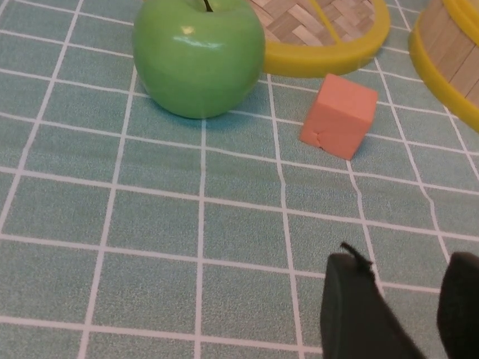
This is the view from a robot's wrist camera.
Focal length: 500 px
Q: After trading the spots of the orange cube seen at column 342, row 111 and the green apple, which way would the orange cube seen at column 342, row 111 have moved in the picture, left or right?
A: left
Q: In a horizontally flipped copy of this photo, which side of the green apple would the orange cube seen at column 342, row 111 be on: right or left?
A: left
